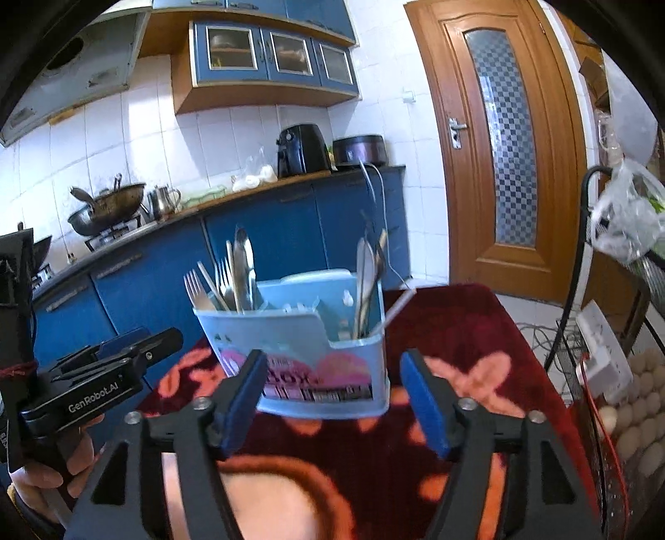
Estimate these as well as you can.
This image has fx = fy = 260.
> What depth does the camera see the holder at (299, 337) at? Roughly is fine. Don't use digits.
Twenty-one centimetres.
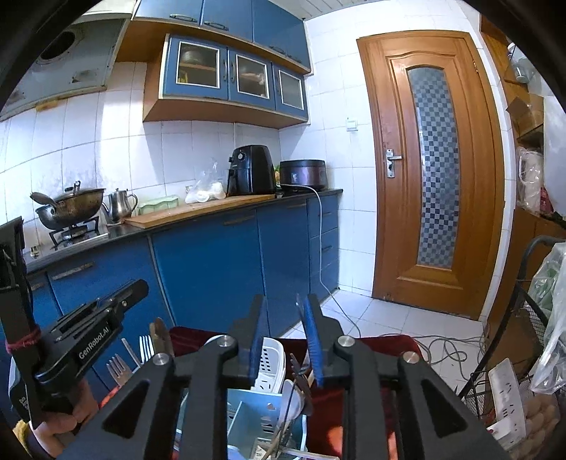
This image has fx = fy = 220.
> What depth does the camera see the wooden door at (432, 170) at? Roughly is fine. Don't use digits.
One hundred centimetres.
